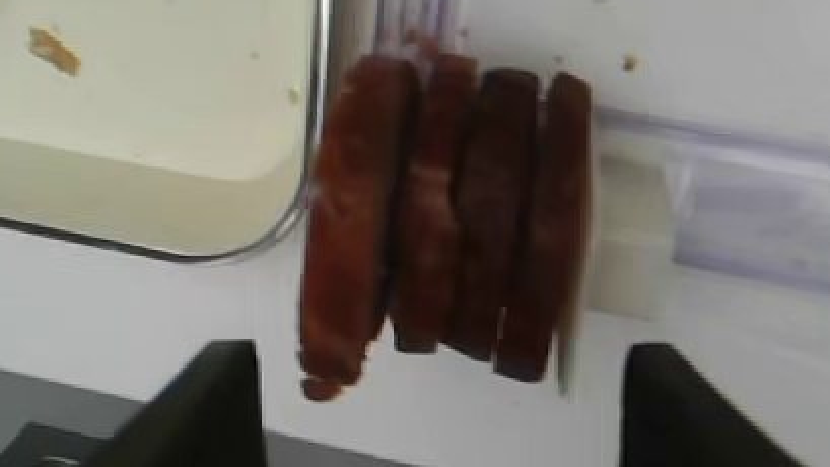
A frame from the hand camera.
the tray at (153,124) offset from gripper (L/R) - left by 0.07 m
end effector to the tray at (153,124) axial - 0.13 m
